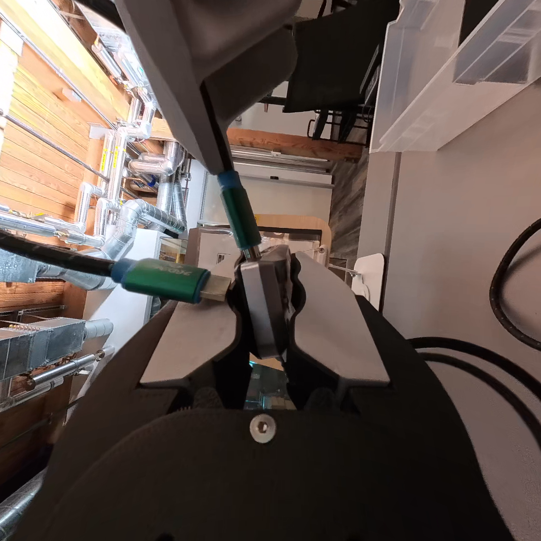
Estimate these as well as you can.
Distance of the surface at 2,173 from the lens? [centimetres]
The depth is 203.1 cm.
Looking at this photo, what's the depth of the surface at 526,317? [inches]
The camera is 8.2 in from the surface at 526,317.
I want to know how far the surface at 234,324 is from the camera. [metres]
0.080 m.
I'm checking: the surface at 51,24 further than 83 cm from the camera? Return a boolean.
true
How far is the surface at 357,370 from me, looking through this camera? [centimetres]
It's 6.6 cm away.
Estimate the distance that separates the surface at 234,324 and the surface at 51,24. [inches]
Best guess: 121.8 in.
